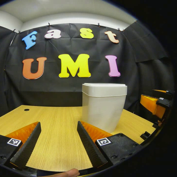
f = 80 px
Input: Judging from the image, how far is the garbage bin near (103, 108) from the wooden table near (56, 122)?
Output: 32.2 cm
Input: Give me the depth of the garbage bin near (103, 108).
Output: 30.1 cm
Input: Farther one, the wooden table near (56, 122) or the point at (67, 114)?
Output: the point at (67, 114)
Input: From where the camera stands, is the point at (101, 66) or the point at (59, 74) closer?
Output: the point at (59, 74)
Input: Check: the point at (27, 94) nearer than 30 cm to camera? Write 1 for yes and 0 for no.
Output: 0
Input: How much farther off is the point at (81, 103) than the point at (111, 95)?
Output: 47.8 cm
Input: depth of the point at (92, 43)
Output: 85.1 cm
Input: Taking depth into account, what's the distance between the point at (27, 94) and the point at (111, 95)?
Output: 76.5 cm
